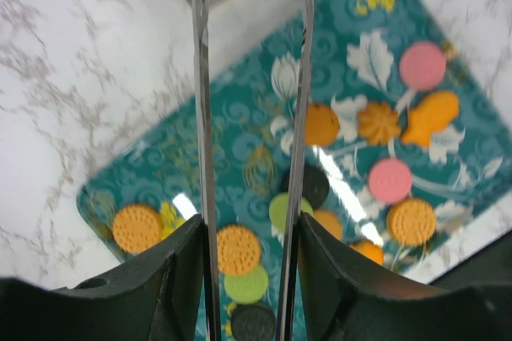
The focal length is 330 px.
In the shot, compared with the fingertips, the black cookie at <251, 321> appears lower.
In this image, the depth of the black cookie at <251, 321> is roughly 33 cm.
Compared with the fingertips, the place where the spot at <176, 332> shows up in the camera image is lower.
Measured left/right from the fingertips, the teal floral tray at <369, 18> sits 11 cm right.
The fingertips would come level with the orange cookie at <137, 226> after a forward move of 9 cm.
